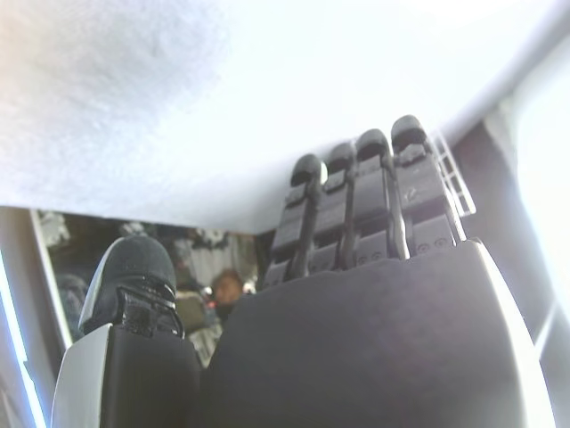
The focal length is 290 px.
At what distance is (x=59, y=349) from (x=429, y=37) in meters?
0.681

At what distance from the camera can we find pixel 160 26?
15.2 cm

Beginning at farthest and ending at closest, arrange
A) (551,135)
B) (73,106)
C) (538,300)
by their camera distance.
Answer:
(538,300) → (551,135) → (73,106)

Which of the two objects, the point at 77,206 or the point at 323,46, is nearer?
the point at 323,46

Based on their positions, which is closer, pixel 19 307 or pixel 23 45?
pixel 23 45

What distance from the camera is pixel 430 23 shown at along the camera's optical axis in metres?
0.241

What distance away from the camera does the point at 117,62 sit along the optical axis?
16.3 centimetres

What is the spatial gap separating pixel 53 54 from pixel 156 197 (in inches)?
9.52

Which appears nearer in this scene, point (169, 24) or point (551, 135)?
point (169, 24)

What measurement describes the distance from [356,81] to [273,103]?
0.084m

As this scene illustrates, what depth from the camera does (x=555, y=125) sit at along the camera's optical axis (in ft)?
1.386

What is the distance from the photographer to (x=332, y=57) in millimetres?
235

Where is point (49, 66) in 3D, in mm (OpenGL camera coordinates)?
(-131, 83, -147)

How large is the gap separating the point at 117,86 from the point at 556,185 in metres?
0.599

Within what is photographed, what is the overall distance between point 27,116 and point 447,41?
1.115ft

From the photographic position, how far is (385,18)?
21.5 cm

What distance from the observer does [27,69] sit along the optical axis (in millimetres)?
144

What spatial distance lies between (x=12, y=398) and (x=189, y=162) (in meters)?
0.422

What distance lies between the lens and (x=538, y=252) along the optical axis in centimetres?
58.3

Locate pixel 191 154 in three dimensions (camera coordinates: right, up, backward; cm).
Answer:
(-11.5, 7.4, -29.9)

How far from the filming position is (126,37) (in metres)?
0.150

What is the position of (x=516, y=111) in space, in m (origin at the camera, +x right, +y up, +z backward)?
(0.352, 0.194, -0.484)

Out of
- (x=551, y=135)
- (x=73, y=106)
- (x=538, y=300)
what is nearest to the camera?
(x=73, y=106)
